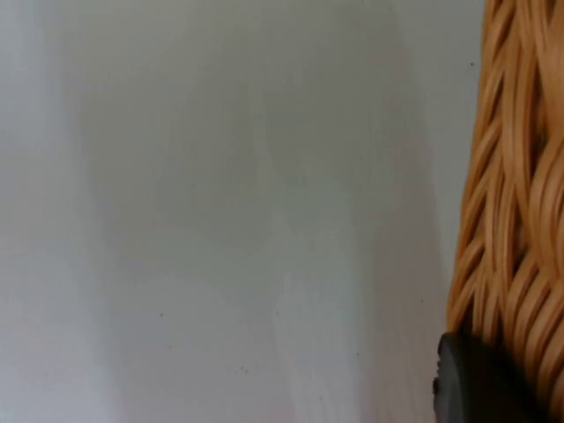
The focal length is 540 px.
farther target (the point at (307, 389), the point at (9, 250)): point at (307, 389)
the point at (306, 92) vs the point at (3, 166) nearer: point at (3, 166)
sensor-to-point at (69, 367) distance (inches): 6
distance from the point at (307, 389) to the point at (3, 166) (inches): 5
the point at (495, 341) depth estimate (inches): 4
